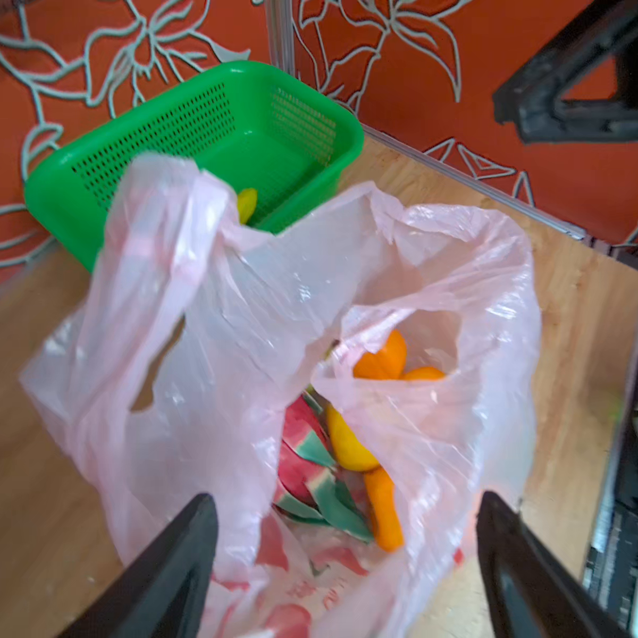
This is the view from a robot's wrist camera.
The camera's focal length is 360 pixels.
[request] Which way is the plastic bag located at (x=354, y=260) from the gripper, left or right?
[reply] right
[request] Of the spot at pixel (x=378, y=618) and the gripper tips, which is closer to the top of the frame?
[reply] the gripper tips
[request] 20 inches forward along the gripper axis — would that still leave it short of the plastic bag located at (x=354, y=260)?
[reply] no
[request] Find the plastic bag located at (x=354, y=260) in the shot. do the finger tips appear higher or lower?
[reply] lower
